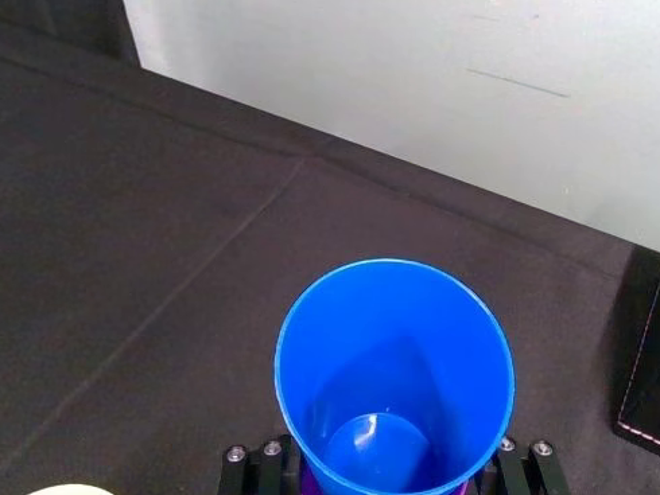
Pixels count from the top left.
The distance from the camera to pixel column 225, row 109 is 49.2 centimetres.
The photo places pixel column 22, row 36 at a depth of 60.6 centimetres.
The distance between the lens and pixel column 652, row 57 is 51.1 centimetres.
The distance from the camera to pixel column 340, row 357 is 17.6 centimetres.
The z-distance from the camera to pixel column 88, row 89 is 52.1 centimetres.
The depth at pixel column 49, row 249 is 37.4 centimetres.
